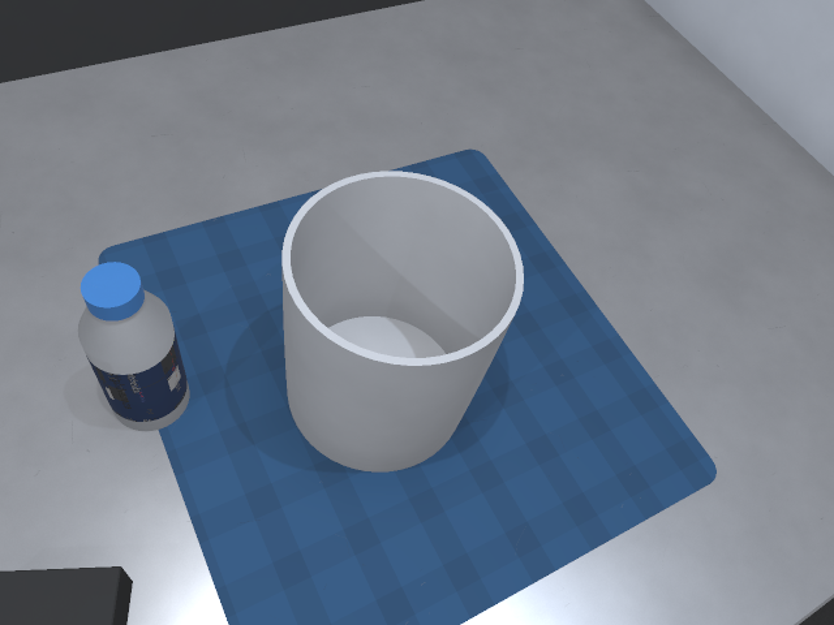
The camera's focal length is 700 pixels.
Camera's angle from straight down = 35 deg
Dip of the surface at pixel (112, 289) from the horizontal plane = 0 deg
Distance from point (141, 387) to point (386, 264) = 7 inches
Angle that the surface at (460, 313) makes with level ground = 89 deg
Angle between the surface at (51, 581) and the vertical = 90 deg
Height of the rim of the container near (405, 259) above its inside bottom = 6 inches
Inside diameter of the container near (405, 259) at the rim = 5 inches
